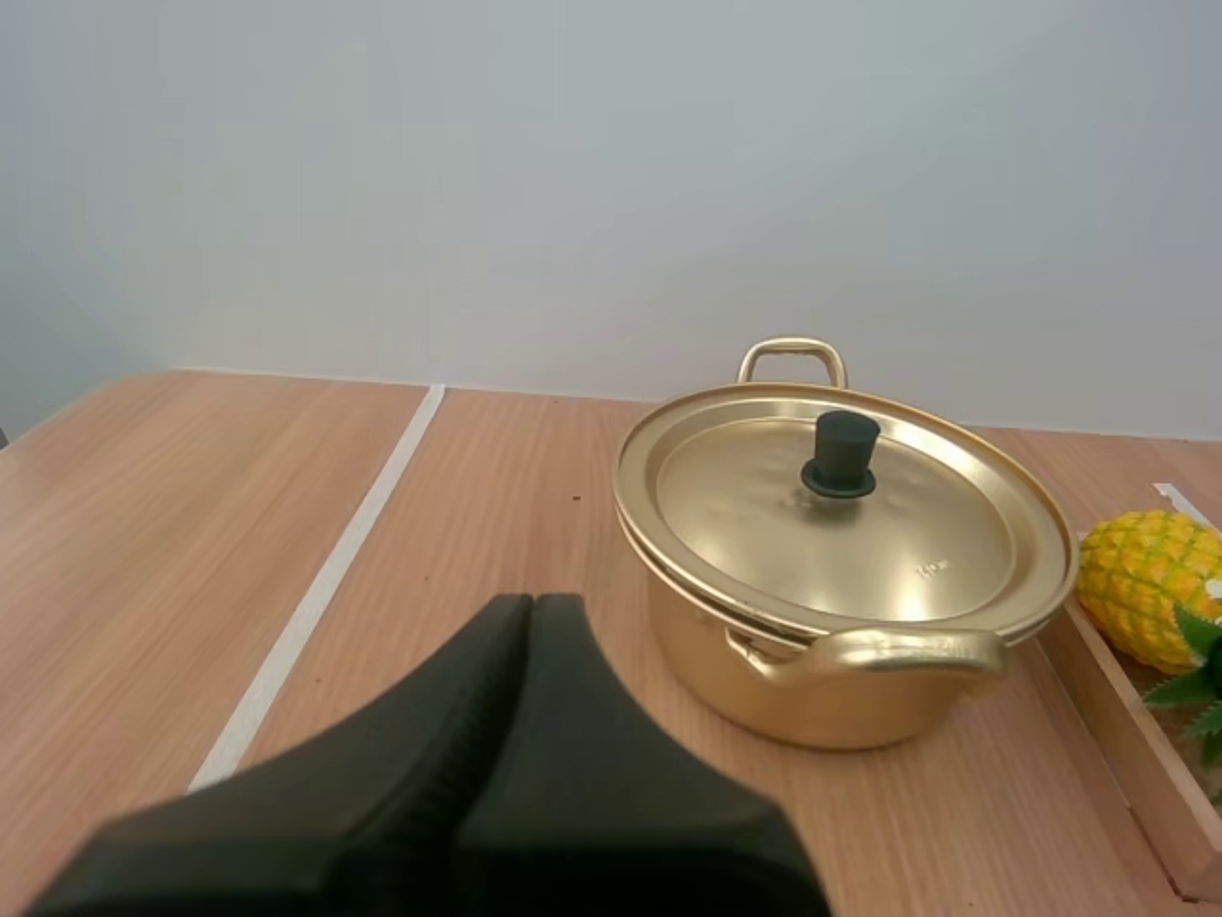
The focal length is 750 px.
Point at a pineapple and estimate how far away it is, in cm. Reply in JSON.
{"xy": [1152, 562], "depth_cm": 28.0}
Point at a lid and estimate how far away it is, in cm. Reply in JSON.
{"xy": [816, 511], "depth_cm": 27.0}
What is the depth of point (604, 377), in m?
0.49
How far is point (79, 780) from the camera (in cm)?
24.3
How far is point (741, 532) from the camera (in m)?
0.26
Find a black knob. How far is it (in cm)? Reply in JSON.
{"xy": [837, 472], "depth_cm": 27.2}
